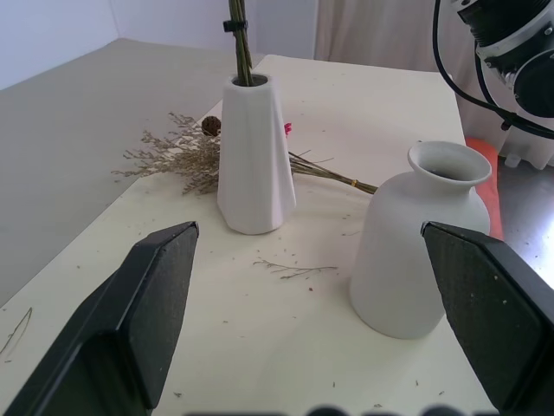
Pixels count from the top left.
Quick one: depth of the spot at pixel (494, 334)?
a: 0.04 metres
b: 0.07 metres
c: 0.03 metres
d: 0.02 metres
b
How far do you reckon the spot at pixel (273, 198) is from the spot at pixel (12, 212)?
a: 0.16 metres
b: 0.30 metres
b
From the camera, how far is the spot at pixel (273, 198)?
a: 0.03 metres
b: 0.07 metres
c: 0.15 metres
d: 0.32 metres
d
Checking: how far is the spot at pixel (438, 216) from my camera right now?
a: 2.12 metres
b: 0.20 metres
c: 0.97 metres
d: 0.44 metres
b
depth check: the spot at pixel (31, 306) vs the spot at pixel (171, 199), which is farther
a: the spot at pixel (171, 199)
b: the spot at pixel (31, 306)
a
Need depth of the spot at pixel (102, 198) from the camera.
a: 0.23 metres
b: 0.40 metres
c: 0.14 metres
b
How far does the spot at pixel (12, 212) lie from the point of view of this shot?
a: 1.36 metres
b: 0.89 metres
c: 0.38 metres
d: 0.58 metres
c
